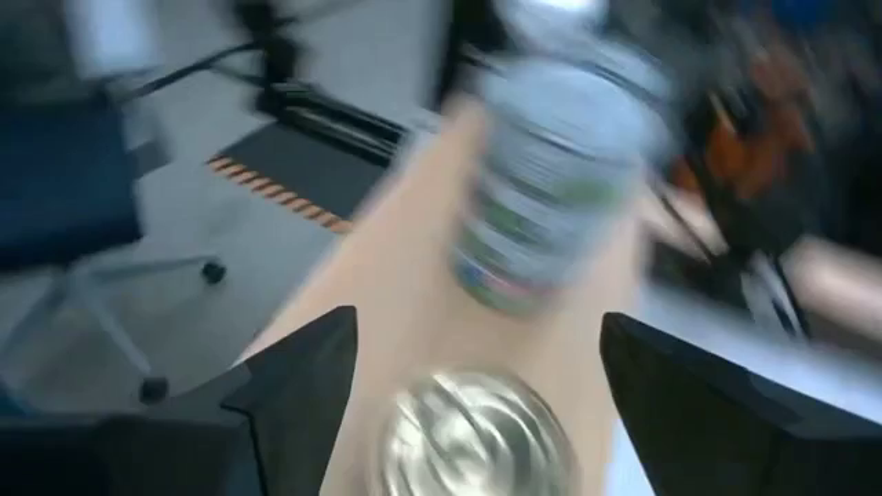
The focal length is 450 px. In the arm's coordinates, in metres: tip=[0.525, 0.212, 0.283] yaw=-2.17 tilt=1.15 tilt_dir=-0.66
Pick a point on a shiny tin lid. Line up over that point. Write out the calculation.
Shiny tin lid: pixel (474, 434)
Spot straight below the gripper: (439, 460)
Gap right in the image: about 0.015 m
Gap up in the image: about 0.010 m
Image right, in the arm's axes = (cos(yaw), sin(yaw)) = (cos(-2.17), sin(-2.17)) = (-0.564, -0.826)
Image up, in the arm's axes = (-sin(yaw), cos(yaw)) = (0.826, -0.564)
Move = gap right * image right + gap up * image up = 0.015 * (-0.564, -0.826) + 0.010 * (0.826, -0.564) = (0.000, -0.018) m
Target = tip + move = (0.525, 0.212) + (0.000, -0.018) = (0.525, 0.194) m
Length of the move = sqrt(0.000^2 + (-0.018)^2) = 0.018 m
Lined up already (within 0.02 m)? 0.018 < 0.02, so yes
